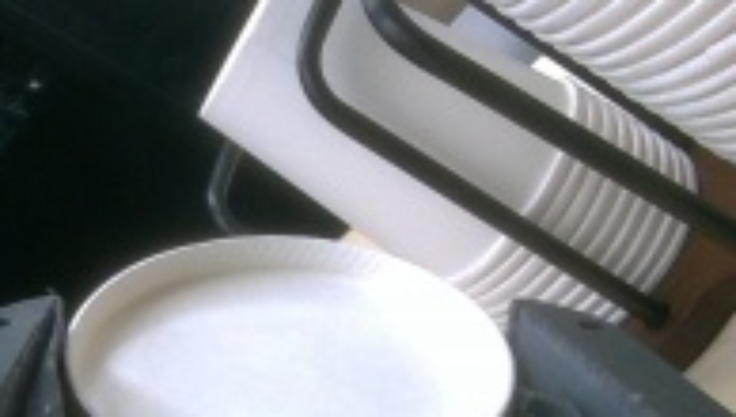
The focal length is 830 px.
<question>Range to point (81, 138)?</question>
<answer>around 1456mm</answer>
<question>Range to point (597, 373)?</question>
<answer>around 88mm</answer>
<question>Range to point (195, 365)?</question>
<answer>around 93mm</answer>
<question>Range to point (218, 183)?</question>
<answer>around 269mm</answer>
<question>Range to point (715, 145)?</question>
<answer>around 202mm</answer>
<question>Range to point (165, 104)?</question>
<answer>around 1464mm</answer>
